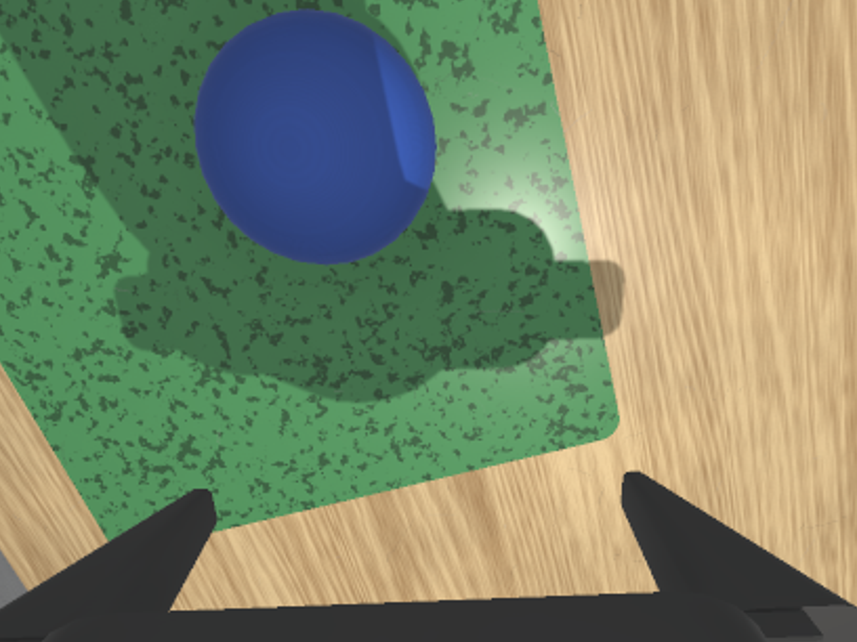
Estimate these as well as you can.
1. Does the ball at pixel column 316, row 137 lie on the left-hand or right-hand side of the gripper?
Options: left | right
left
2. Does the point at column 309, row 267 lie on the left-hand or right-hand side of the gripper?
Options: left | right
left
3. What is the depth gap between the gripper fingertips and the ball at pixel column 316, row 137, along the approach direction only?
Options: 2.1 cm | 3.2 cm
3.2 cm
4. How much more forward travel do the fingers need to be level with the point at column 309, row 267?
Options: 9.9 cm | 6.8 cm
9.9 cm
